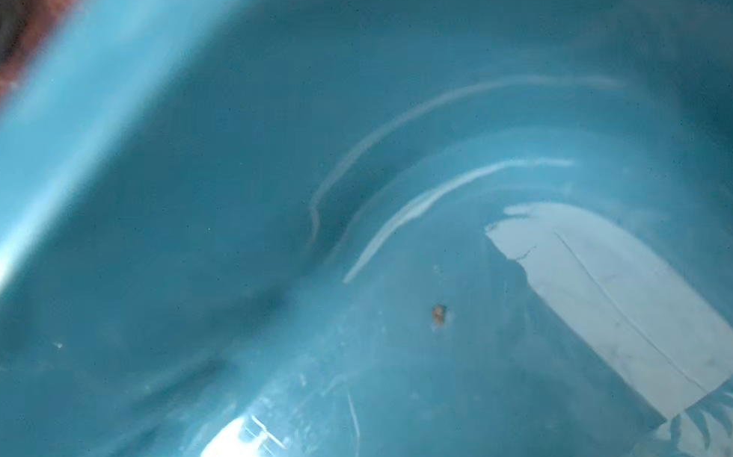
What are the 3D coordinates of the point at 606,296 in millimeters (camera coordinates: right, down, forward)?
(42, 11, 84)

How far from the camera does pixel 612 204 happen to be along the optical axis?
0.277 ft

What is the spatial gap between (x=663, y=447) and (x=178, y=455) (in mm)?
89

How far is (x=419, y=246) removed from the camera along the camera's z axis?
8.8 cm

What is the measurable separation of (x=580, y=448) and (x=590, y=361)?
0.050 feet

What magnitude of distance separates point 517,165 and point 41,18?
8.9 cm

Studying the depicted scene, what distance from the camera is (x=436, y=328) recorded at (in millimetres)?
88

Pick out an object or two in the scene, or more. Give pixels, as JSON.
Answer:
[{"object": "box", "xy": [155, 156]}]

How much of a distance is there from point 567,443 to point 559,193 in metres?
0.042

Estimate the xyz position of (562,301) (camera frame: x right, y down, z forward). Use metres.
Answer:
(0.034, 0.012, 0.085)

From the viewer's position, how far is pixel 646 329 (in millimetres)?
84

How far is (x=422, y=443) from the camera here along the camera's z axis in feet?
0.293

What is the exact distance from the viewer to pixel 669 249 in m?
0.083

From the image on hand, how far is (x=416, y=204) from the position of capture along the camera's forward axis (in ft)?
0.286

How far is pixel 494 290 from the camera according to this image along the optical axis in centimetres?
8.6
